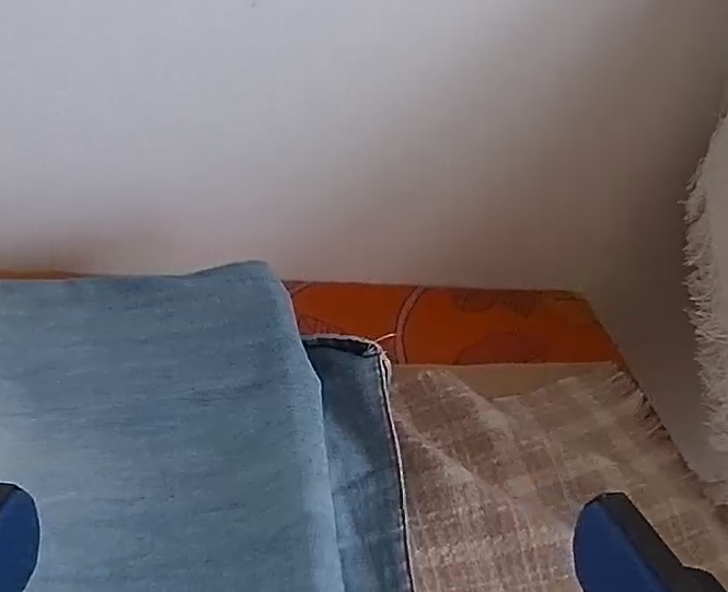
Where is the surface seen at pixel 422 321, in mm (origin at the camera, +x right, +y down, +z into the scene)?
(39, 17, 454)

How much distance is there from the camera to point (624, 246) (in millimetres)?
499

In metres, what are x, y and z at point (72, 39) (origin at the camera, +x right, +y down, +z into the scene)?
(-0.154, -0.139, 0.322)

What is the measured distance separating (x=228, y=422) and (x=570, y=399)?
0.747 ft

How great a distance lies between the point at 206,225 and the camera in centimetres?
41.7

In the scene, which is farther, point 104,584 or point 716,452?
point 716,452

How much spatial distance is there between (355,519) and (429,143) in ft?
0.774

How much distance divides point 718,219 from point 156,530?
1.172 ft

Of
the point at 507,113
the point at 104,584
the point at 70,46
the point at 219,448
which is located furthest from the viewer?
the point at 507,113

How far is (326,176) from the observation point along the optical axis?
0.413 metres

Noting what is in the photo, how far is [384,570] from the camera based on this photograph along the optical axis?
0.875 ft

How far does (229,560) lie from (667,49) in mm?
401

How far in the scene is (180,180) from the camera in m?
0.392

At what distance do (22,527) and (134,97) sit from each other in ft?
0.995

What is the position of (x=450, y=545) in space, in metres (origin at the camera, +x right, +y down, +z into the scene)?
(0.043, 0.119, 0.308)

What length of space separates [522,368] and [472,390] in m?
0.071

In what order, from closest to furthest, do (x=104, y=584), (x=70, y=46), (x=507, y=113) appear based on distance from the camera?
(x=104, y=584), (x=70, y=46), (x=507, y=113)

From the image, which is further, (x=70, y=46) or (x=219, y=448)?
(x=70, y=46)

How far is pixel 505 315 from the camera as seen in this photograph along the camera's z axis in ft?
1.566

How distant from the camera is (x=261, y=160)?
1.298 feet

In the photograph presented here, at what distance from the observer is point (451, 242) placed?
1.527ft

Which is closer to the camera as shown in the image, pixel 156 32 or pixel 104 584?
pixel 104 584

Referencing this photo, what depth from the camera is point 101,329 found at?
30.5 cm
